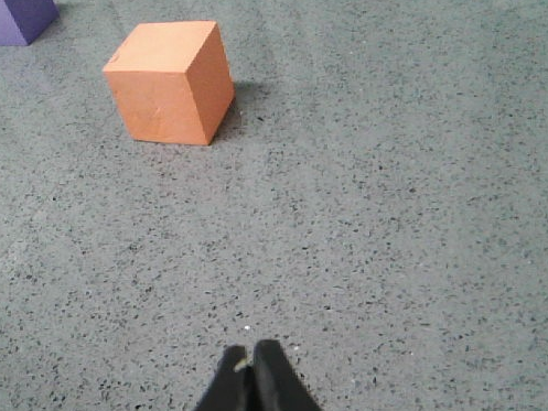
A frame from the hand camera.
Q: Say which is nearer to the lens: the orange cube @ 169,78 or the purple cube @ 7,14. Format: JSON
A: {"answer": "orange cube"}
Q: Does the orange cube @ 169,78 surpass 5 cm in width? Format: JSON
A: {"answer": true}
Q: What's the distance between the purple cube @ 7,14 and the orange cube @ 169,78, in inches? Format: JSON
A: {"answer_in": 10.5}
